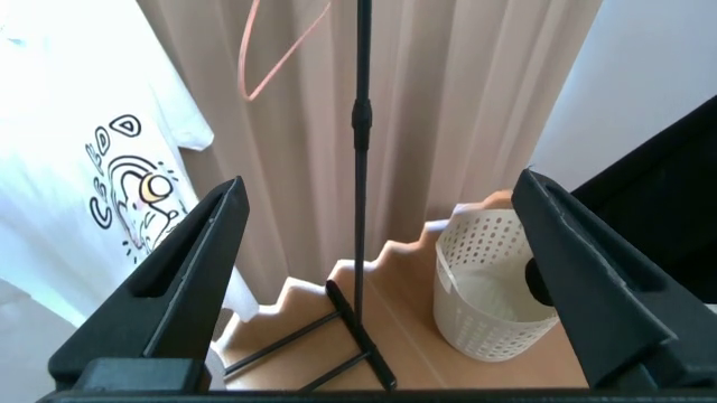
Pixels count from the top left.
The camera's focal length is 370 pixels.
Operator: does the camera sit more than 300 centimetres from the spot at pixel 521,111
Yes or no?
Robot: no
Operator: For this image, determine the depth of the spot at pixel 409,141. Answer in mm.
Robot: Maybe 1091 millimetres.
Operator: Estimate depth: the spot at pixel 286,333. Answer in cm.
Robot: I'd say 122 centimetres.
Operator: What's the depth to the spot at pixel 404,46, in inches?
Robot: Roughly 33 inches from the viewpoint.
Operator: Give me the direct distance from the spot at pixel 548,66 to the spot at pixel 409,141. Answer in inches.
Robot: Approximately 23 inches.
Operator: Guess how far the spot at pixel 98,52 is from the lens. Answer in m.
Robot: 0.42 metres from the camera.
